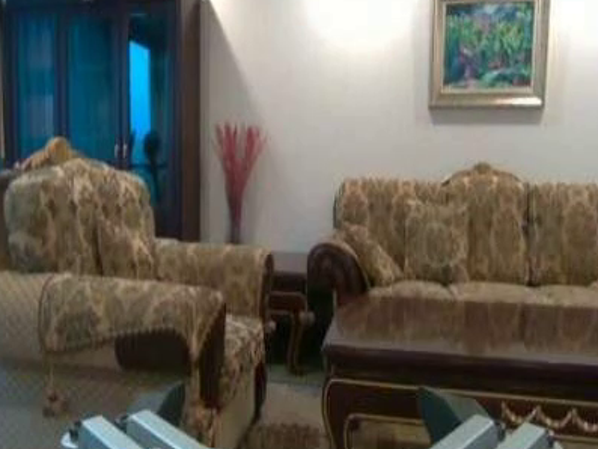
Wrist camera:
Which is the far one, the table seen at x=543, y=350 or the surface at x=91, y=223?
the surface at x=91, y=223
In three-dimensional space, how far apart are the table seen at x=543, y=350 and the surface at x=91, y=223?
1.80 metres
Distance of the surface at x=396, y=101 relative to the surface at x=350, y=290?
1.32 metres
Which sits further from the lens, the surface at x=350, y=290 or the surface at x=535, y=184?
the surface at x=535, y=184
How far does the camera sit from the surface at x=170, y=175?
3.65 metres
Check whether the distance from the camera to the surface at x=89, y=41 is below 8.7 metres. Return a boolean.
true
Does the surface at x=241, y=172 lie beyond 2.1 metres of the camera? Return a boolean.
true
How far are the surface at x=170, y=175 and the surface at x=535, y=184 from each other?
2.59 metres
